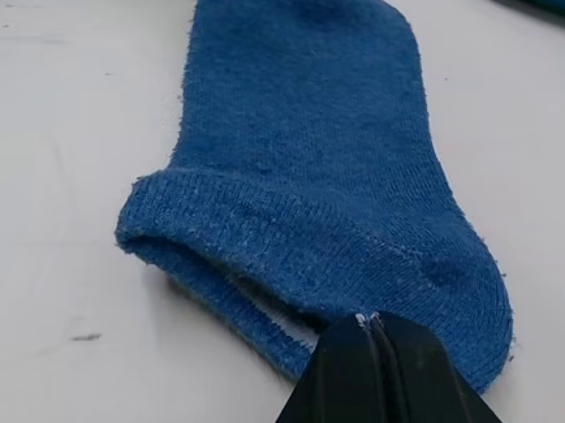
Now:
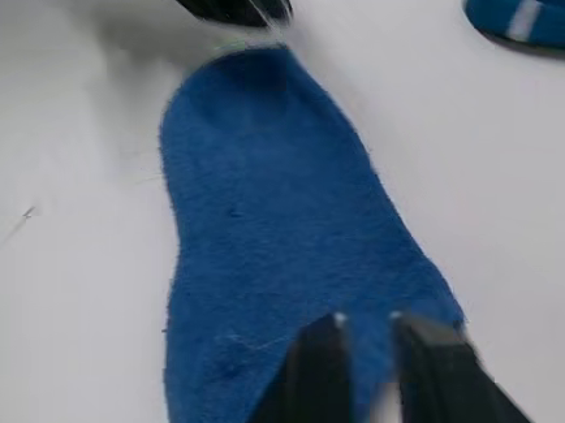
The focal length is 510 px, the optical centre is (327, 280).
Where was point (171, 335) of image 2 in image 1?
moved
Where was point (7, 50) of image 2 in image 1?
out of view
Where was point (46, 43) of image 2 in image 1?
out of view
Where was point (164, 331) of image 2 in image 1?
moved
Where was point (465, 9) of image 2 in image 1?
out of view
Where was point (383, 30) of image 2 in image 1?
out of view
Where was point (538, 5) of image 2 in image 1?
out of view
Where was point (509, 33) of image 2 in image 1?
out of view
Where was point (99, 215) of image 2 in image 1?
out of view
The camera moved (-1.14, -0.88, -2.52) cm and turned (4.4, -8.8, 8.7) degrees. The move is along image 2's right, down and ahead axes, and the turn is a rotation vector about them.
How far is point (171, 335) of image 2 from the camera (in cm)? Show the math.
In image 1: it moved, so can't triangulate
Depth by eye ≈ 14.6 cm
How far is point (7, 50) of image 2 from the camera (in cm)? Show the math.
In image 1: out of view, so can't triangulate
Depth by eye ≈ 23.7 cm
